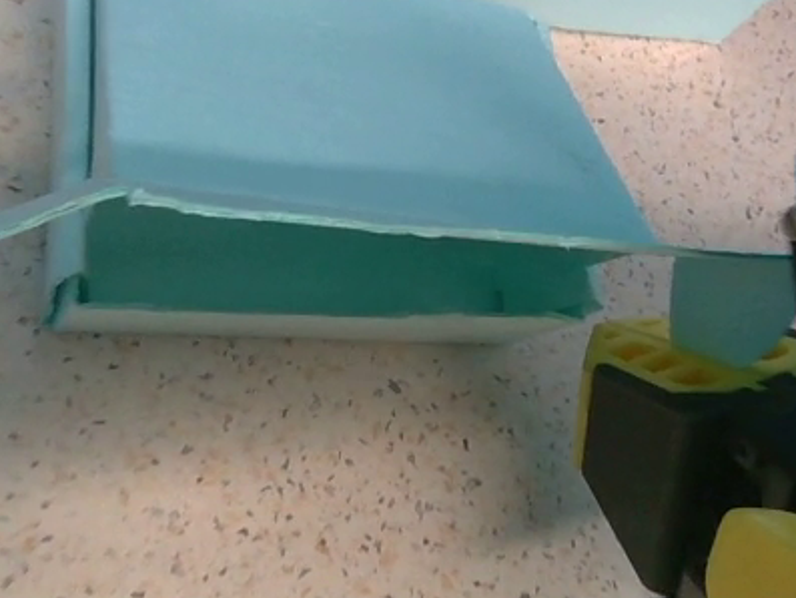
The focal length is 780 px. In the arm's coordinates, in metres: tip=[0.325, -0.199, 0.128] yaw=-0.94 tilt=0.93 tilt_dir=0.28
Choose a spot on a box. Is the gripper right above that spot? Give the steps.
Box: pixel (313, 304)
Spot straight below the gripper: (126, 556)
Gap right in the picture ≈ 0.045 m
Gap up in the picture ≈ 0.069 m
Picture right, in the arm's axes = (cos(yaw), sin(yaw)) = (cos(-0.94), sin(-0.94)) = (0.590, -0.808)
Picture up, in the arm's axes = (-sin(yaw), cos(yaw)) = (0.808, 0.590)
Move = gap right · picture right + gap up · picture up = 0.045 · (0.590, -0.808) + 0.069 · (0.808, 0.590) = (0.082, 0.004) m
Goal = tip + move = (0.325, -0.199) + (0.082, 0.004) = (0.407, -0.195) m
Length of the move = √(0.082² + 0.004²) = 0.082 m
Lined up (within 0.02 m)? 0.082 ≥ 0.02, so no
